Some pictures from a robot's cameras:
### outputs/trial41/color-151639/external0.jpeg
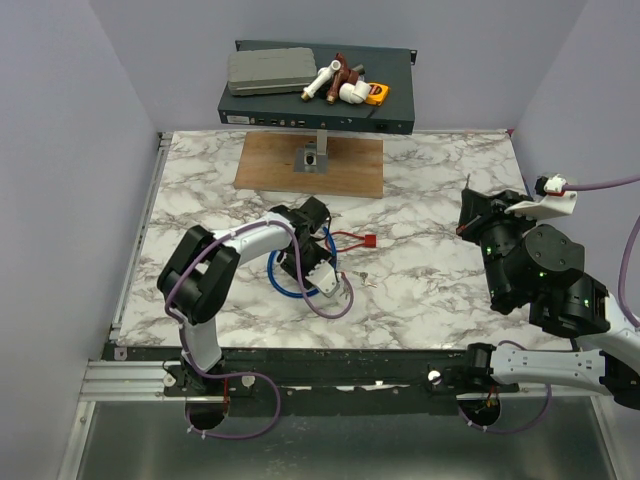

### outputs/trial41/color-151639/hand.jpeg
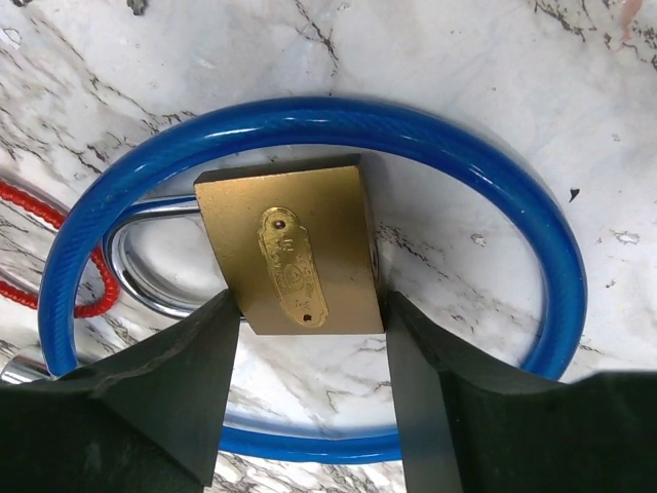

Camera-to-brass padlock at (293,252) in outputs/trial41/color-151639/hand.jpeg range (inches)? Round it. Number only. 5
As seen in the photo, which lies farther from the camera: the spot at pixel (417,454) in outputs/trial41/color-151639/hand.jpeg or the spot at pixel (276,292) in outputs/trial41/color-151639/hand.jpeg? spot at pixel (276,292) in outputs/trial41/color-151639/hand.jpeg
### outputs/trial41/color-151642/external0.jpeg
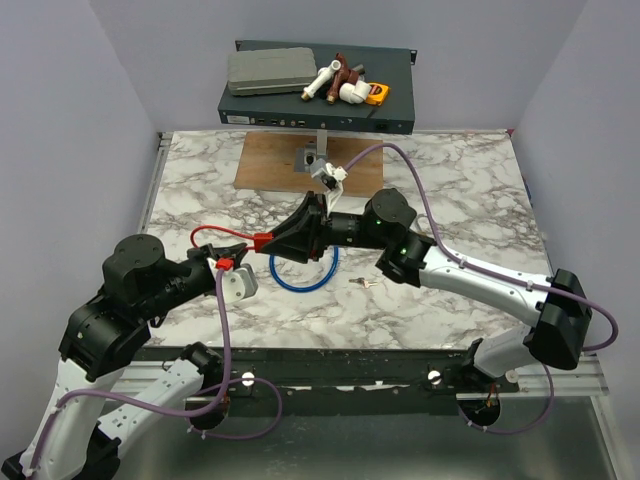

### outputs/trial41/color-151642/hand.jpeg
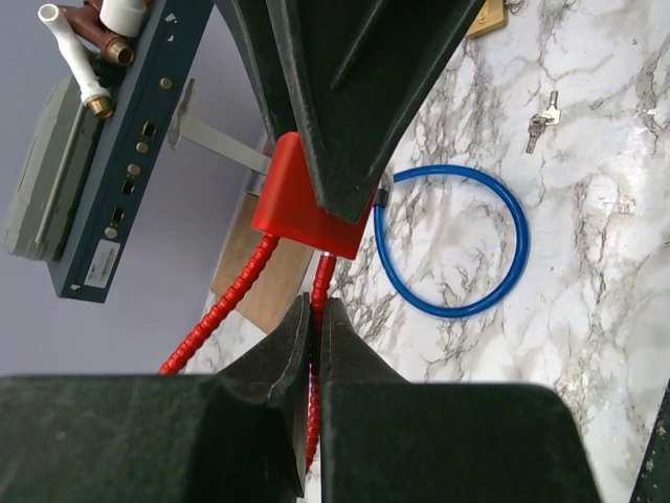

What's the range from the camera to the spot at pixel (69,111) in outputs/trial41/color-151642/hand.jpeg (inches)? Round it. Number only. 17
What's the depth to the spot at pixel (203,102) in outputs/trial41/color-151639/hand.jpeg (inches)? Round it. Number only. 5
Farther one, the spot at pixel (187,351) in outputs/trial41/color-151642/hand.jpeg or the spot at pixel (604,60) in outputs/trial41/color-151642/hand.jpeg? spot at pixel (604,60) in outputs/trial41/color-151642/hand.jpeg
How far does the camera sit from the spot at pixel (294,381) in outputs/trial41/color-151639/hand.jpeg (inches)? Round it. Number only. 8
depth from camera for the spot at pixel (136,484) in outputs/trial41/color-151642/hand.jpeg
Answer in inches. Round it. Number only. 1
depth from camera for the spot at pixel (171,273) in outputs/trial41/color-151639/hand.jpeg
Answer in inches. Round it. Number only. 6
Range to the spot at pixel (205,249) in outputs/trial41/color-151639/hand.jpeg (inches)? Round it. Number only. 6
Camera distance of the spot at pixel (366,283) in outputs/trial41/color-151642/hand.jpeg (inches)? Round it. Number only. 23
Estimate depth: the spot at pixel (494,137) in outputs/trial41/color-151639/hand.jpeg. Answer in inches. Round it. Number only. 4
